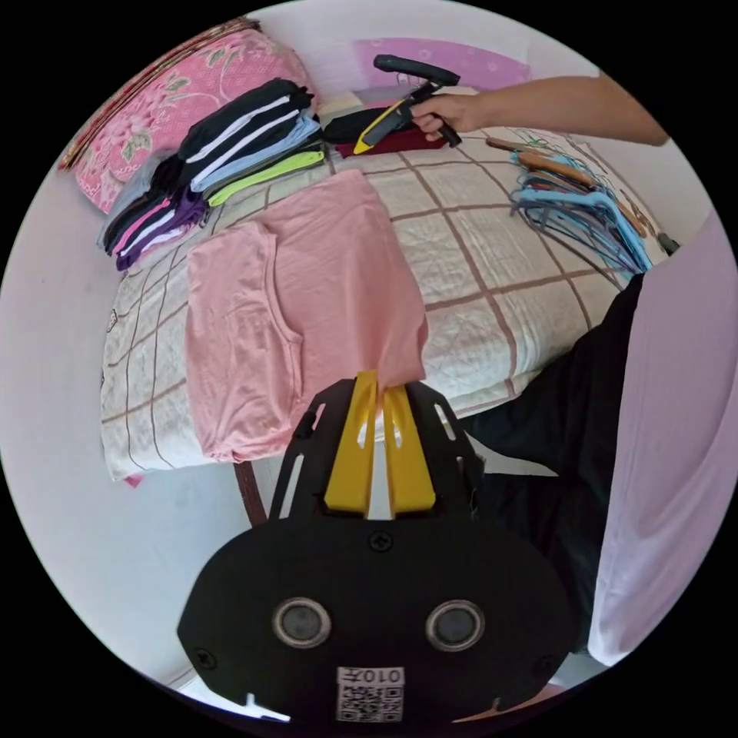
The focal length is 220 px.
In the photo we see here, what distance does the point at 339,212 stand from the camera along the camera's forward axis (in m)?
0.371

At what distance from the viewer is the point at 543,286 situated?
29.1 cm

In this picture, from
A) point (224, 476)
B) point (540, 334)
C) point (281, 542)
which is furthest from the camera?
point (224, 476)

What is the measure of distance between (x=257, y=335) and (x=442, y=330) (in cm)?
30.4

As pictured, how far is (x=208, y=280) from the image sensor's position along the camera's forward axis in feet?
1.227

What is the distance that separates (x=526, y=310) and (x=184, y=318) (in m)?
0.715

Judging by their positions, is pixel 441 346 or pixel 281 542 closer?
pixel 281 542

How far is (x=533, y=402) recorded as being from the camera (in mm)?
299

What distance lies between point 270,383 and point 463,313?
32.3 centimetres

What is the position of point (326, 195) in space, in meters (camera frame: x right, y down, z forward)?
(-0.103, -0.416, 0.387)

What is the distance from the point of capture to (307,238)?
1.207 ft

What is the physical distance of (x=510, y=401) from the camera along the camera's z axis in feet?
1.137

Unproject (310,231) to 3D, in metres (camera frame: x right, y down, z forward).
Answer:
(-0.122, -0.294, 0.371)

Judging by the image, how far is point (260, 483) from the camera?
121.2 centimetres

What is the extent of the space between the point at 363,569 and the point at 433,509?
3.1cm

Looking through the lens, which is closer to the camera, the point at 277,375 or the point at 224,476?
the point at 277,375

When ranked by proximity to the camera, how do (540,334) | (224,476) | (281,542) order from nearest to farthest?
(281,542) → (540,334) → (224,476)

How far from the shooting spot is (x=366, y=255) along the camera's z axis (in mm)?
347

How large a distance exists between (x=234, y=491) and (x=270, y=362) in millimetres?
1218

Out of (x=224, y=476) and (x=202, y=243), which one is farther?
(x=224, y=476)

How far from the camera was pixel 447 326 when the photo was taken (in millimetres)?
312

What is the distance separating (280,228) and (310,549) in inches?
21.00

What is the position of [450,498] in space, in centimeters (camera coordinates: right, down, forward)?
(2.6, 3.9, 6.1)
